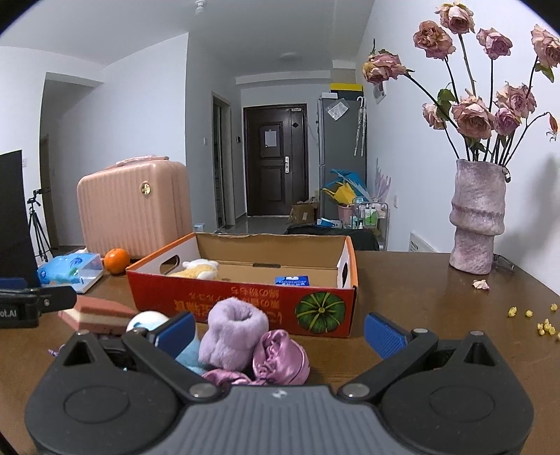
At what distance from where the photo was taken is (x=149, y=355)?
6.8cm

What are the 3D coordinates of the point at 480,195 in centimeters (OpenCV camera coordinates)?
(39.3, -11.2, 39.3)

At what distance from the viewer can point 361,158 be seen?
2.760m

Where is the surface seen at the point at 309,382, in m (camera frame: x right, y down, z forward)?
(0.028, 0.129, 0.236)

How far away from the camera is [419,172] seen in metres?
1.244

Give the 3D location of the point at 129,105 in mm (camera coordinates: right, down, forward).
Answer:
(-1831, -1785, 2387)

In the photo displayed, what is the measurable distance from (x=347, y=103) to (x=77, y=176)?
371.5cm

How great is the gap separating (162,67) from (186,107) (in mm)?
672

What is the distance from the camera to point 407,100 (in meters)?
1.271

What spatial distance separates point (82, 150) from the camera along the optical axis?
103.41 inches

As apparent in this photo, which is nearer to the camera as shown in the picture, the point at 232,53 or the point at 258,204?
the point at 232,53

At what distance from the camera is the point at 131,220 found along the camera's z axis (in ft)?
1.739

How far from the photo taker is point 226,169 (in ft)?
12.567

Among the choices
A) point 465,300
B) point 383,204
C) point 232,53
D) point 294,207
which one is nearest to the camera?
point 465,300

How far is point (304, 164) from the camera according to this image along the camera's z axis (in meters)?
4.527

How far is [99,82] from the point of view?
224.3cm

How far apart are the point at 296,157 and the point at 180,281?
14.948 ft

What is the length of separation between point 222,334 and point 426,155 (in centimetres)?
134.2

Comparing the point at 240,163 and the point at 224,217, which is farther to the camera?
the point at 240,163

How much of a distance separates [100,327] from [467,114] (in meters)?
0.563

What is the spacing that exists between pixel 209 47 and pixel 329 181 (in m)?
2.428

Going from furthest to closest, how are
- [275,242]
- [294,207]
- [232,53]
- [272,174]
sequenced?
[272,174] → [294,207] → [232,53] → [275,242]

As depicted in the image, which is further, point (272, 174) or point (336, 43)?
point (272, 174)
